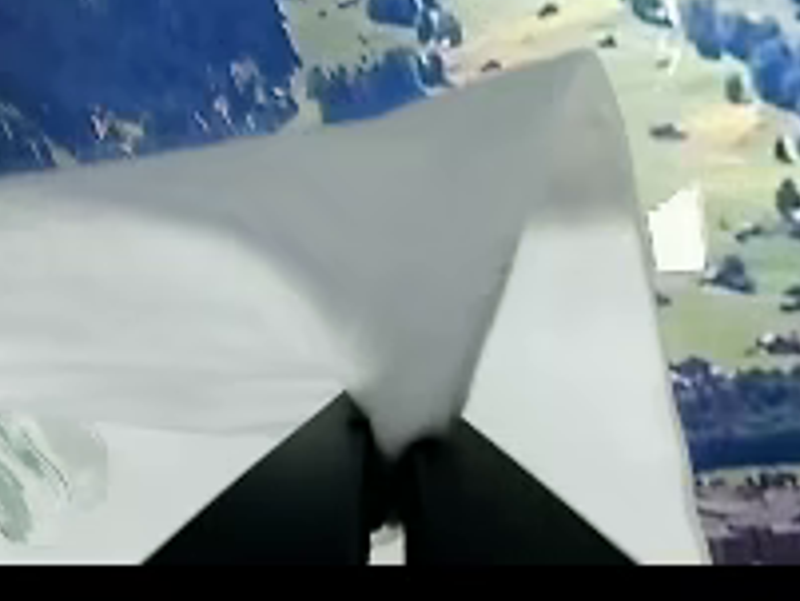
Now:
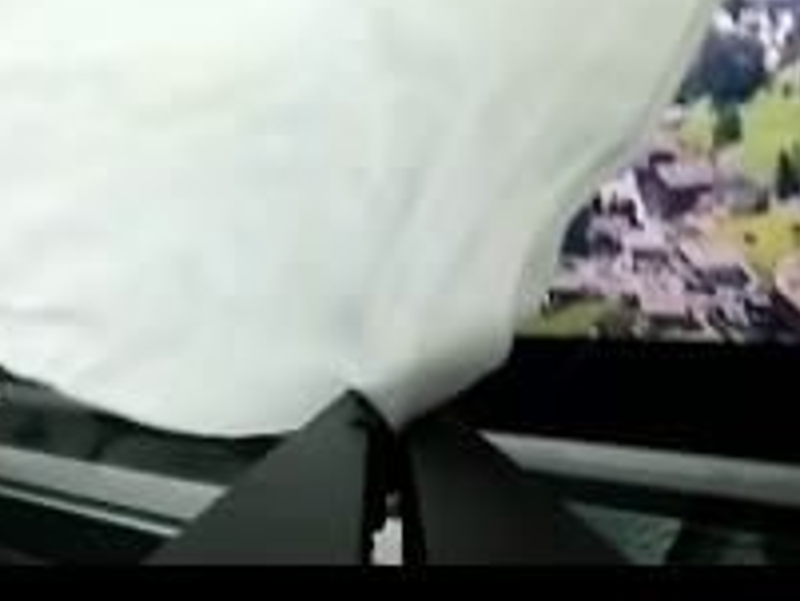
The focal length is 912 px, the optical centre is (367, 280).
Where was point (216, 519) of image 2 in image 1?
on the gripper
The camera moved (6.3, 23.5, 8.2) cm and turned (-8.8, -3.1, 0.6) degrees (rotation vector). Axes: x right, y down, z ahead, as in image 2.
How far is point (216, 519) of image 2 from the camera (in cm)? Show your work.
Same point in image 1: it moves with the camera, so can't triangulate
Depth by eye ≈ 14.9 cm
